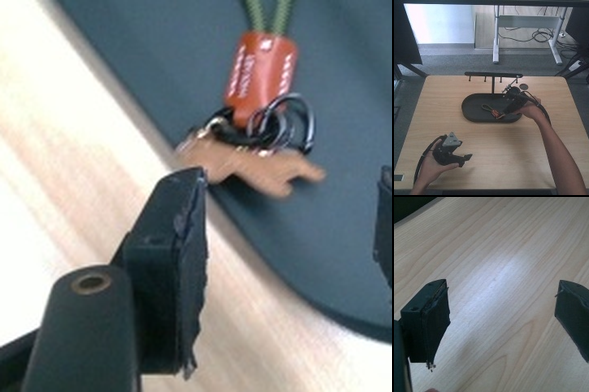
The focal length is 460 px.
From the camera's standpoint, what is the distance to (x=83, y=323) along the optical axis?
65 millimetres

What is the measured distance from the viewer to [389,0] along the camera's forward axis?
0.193m

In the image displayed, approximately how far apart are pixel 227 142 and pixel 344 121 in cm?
5.2

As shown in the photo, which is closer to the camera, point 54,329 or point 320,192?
point 54,329

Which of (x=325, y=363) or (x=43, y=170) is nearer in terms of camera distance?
(x=325, y=363)

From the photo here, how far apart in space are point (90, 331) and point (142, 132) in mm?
146

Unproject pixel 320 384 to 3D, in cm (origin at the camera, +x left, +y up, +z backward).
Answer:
(-5.1, -7.6, -18.3)

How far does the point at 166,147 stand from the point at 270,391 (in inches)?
4.30

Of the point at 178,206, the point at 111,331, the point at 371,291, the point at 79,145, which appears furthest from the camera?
the point at 79,145

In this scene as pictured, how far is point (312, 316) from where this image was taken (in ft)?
0.611

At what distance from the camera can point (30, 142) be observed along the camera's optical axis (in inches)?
8.13

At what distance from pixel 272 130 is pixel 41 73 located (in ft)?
0.344

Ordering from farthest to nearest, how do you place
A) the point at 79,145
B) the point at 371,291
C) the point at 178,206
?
1. the point at 79,145
2. the point at 371,291
3. the point at 178,206

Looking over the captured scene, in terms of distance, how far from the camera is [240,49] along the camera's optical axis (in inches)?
7.66

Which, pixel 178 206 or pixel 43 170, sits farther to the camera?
pixel 43 170

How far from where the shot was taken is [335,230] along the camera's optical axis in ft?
0.614

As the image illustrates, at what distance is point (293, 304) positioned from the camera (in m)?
0.187

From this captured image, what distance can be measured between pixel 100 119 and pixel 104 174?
0.024 metres

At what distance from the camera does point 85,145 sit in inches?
8.02

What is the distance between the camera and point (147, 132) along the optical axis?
201mm

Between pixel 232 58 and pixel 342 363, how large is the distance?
0.137 m

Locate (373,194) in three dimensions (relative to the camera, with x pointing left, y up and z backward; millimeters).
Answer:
(-75, 1, -186)

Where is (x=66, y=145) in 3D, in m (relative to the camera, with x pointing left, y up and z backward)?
(0.054, 0.022, -0.205)
